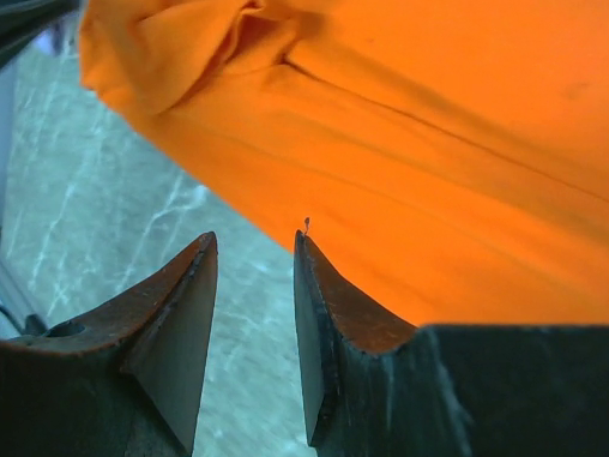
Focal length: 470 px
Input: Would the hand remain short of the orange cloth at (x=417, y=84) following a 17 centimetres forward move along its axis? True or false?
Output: False
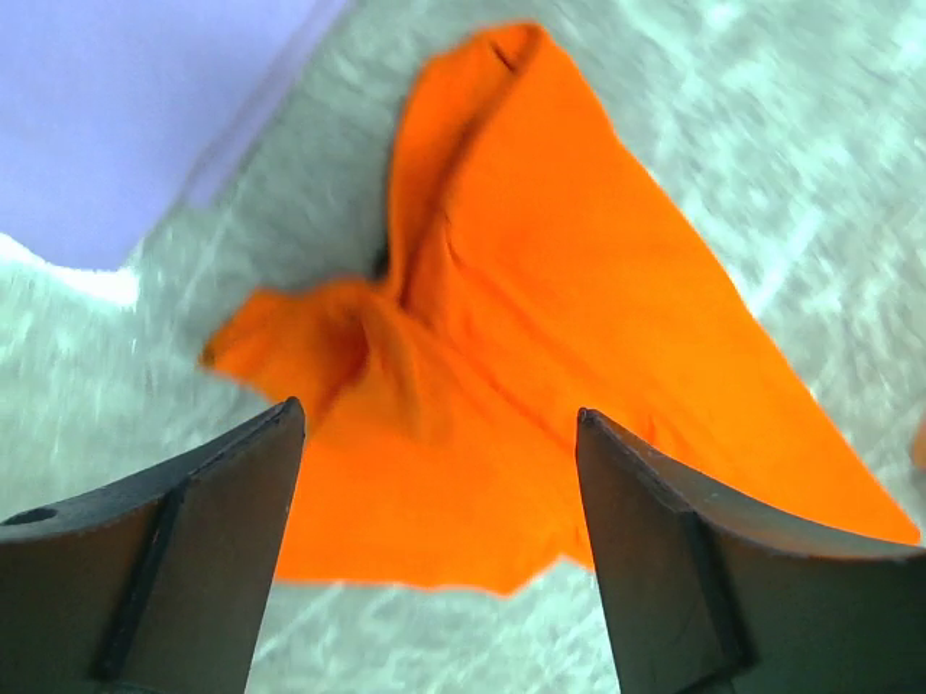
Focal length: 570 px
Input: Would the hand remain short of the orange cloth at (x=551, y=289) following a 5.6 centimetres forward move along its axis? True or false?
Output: True
